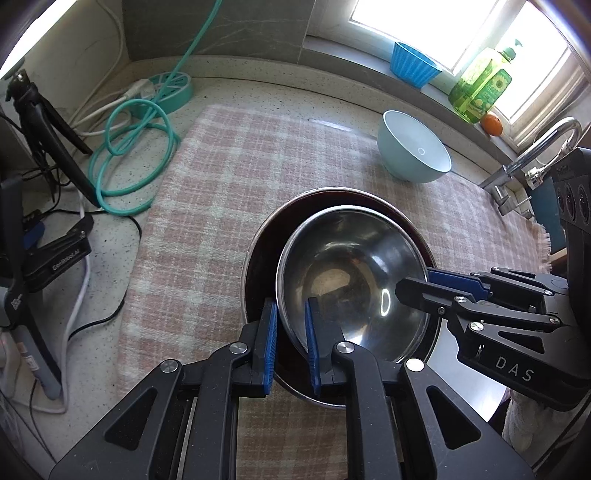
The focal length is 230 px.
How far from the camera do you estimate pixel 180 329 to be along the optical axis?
0.528 feet

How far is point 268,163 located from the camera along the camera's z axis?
23.3 centimetres

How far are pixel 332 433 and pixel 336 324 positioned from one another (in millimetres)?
150

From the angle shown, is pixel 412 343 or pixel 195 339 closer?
pixel 412 343

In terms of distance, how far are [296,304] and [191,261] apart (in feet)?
0.33

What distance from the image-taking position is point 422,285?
0.12 meters

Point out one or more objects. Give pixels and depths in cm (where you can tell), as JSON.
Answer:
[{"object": "black tripod", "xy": [48, 118]}, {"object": "tap", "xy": [536, 148]}, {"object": "blue ribbed cup", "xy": [412, 65]}, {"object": "green bottle", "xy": [480, 89]}, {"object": "teal hose", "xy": [129, 148], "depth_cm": 24.1}, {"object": "steel bowl", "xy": [351, 281], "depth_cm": 16.1}]

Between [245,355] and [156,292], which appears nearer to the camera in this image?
[245,355]

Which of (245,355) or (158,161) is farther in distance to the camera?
(158,161)

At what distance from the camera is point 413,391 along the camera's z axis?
0.170ft

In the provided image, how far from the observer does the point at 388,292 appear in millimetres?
159

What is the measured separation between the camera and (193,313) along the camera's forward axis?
16.8 centimetres

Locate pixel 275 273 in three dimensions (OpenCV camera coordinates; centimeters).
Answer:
(-0.9, 1.6, 12.9)

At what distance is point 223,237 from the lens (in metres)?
0.20

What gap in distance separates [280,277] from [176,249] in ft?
0.38

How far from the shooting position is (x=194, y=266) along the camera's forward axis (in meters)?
0.18

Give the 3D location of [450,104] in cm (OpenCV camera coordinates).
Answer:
(37.1, -32.8, 35.5)

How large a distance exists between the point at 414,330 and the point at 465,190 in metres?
0.33
